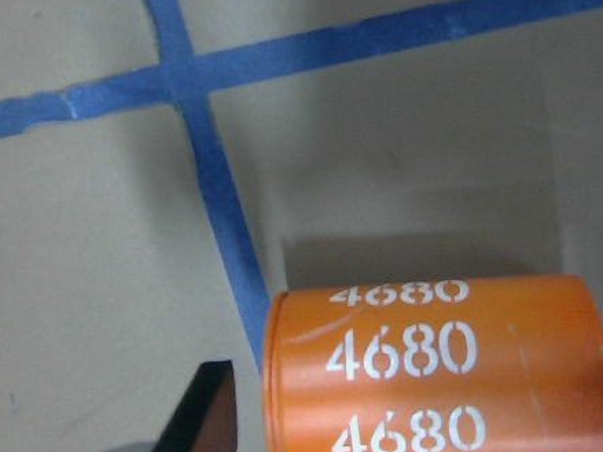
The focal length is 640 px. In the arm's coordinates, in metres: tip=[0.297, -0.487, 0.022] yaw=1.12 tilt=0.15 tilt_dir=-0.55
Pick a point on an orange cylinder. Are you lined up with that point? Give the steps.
Orange cylinder: pixel (478, 374)
Where the gripper would land: (424, 372)
Gap right in the image ~ 0.011 m
Gap up in the image ~ 0.009 m
Image right, in the arm's axes = (cos(yaw), sin(yaw)) = (cos(1.12), sin(1.12)) = (0.436, 0.900)
Image up, in the arm's axes = (-sin(yaw), cos(yaw)) = (-0.900, 0.436)
Move = gap right * image right + gap up * image up = 0.011 * (0.436, 0.900) + 0.009 * (-0.900, 0.436) = (-0.003, 0.014) m
Target = tip + move = (0.297, -0.487) + (-0.003, 0.014) = (0.294, -0.473) m
Length of the move = sqrt((-0.003)**2 + 0.014**2) = 0.014 m
Lined up (within 0.02 m)? 0.014 < 0.02, so yes
